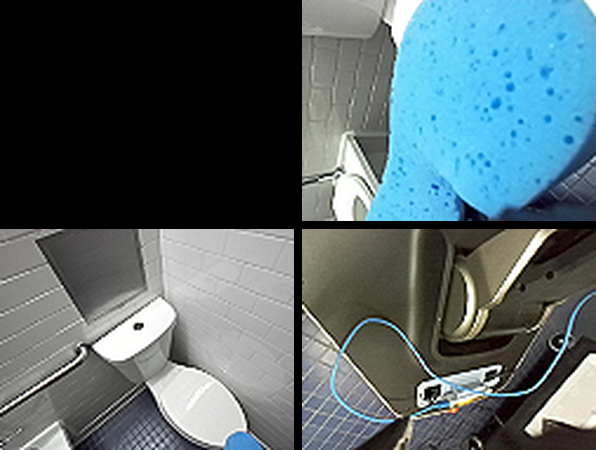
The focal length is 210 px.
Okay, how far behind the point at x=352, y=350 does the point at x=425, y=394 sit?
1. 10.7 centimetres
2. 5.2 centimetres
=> 1. 10.7 centimetres
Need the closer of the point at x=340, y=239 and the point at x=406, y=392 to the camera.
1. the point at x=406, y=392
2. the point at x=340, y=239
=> 2. the point at x=340, y=239
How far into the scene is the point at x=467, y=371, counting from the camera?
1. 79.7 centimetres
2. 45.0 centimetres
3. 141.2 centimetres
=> 2. 45.0 centimetres
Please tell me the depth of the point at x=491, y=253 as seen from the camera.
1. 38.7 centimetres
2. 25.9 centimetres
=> 2. 25.9 centimetres
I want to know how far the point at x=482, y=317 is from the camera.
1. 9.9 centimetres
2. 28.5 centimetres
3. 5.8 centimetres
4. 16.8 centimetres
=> 2. 28.5 centimetres
